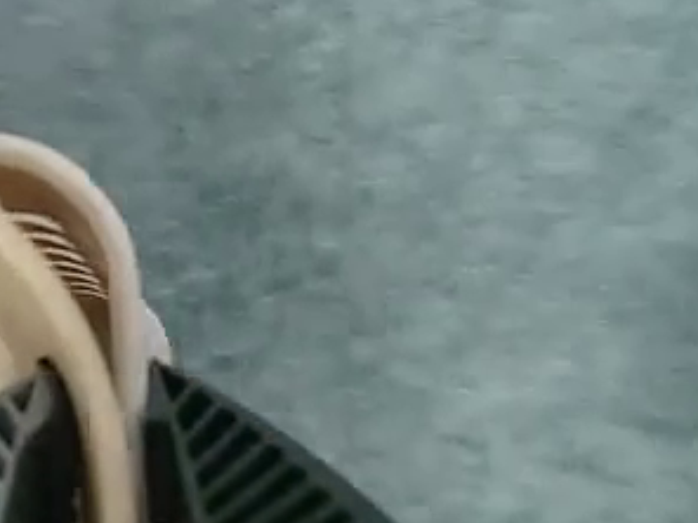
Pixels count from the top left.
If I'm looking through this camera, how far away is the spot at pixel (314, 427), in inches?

That's 11 in.

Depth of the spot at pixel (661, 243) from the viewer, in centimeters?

31 cm, roughly.

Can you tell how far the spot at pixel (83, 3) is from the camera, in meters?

Roughly 0.29 m.

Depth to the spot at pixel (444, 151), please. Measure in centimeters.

The camera is 30 cm from the spot at pixel (444, 151).

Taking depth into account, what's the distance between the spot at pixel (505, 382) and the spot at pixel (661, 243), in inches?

Around 2 in, point to point.

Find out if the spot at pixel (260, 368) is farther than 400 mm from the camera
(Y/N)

N

